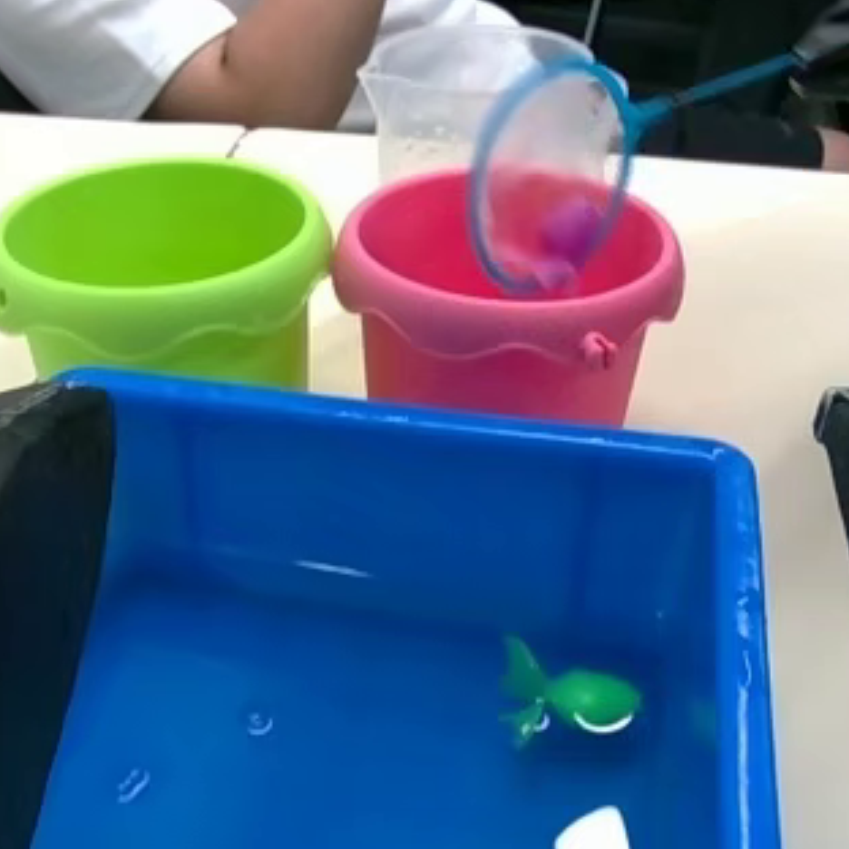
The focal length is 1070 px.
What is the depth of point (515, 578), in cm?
30.5
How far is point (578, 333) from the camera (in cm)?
32.8
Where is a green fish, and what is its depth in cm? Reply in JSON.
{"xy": [589, 697], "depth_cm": 28.3}
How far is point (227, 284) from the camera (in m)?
0.339
